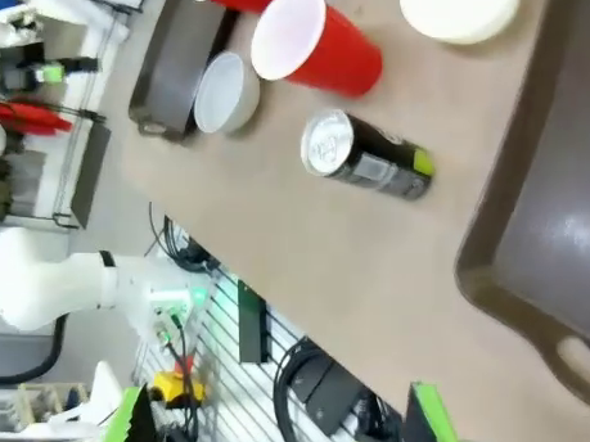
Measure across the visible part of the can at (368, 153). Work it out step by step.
Actual size ≈ 4.5 cm
Edge pixels: (360, 185), (375, 128)
Size in the image = √((375 − 360)² + (185 − 128)²) = 59 px
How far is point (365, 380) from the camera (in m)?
0.429
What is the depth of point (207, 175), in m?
0.686
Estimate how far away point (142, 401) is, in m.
0.123
